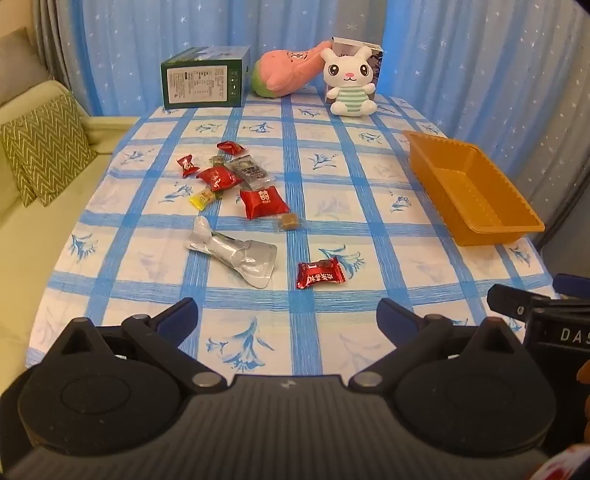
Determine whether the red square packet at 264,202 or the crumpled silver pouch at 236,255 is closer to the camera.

the crumpled silver pouch

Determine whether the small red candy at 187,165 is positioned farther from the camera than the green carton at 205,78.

no

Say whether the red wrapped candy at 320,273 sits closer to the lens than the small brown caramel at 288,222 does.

yes

